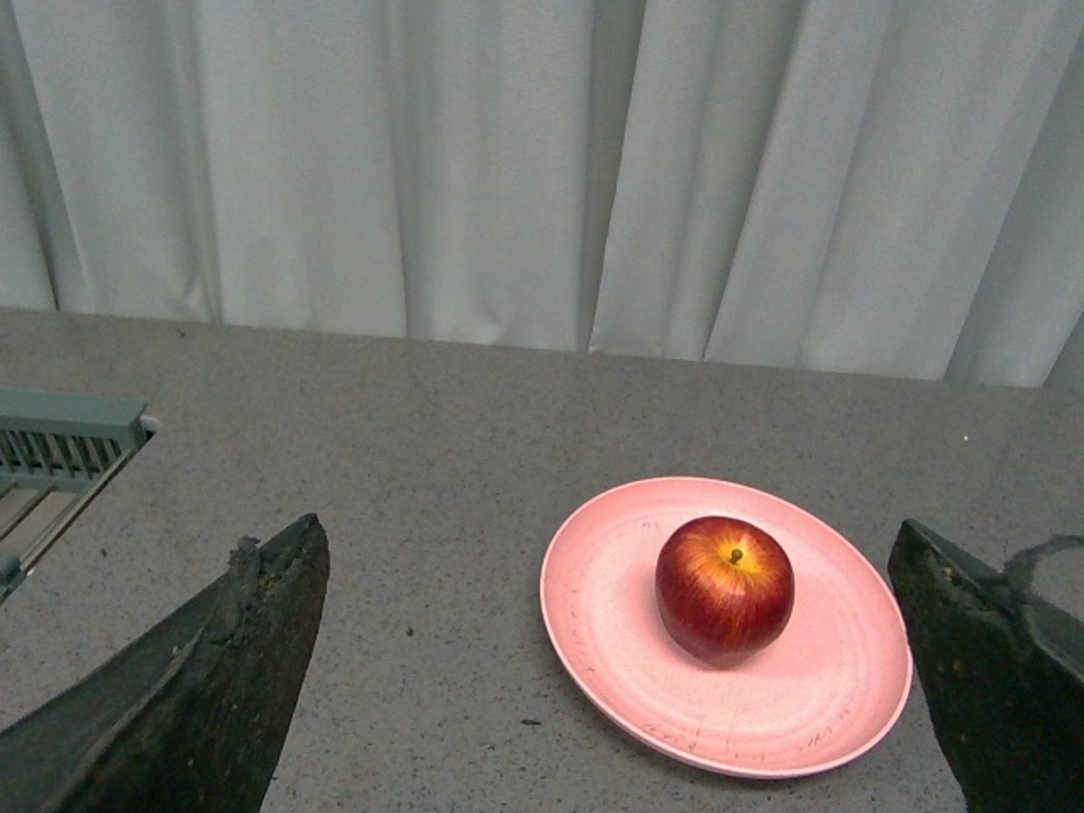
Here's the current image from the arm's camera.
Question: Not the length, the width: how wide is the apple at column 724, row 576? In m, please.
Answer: 0.076 metres

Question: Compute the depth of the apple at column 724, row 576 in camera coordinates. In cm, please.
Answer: 37.3 centimetres

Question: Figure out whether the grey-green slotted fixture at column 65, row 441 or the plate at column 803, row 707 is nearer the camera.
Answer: The plate

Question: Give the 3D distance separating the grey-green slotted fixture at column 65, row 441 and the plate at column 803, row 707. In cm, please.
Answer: 61.4 centimetres

